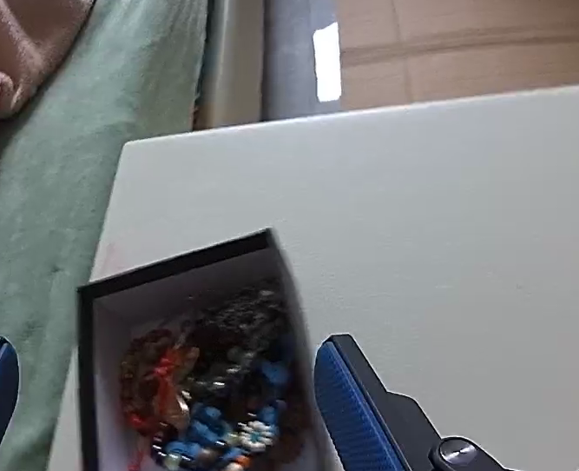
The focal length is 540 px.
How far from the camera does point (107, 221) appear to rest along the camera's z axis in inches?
13.45

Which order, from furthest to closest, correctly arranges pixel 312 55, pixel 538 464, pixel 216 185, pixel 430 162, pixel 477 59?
pixel 312 55, pixel 477 59, pixel 216 185, pixel 430 162, pixel 538 464

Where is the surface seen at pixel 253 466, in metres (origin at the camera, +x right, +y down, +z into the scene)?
(-0.012, 0.098, 0.214)

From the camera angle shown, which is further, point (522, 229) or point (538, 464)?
point (522, 229)

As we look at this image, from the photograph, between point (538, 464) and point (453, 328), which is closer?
point (538, 464)

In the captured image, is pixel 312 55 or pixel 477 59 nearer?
pixel 477 59

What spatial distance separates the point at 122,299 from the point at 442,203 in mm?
180

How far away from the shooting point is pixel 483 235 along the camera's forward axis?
0.913 ft

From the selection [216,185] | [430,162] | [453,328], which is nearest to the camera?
[453,328]

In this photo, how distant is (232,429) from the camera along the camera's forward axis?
0.231 meters

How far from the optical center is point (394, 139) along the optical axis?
321mm

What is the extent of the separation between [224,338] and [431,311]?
10.6 centimetres

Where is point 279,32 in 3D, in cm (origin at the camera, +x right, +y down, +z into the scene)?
(-0.7, -41.6, 105.7)

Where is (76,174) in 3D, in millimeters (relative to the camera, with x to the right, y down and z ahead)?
(-157, -45, 373)

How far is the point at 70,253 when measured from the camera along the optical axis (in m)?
0.340

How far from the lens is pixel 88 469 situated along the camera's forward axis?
20.5 cm

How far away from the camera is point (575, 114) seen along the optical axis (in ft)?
0.968

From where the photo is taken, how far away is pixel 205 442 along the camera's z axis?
0.226 m

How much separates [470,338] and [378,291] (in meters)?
0.056

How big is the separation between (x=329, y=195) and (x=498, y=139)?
110mm

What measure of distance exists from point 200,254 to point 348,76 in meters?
0.781

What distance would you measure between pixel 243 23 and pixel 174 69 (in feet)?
1.092

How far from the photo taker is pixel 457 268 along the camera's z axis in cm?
27.4
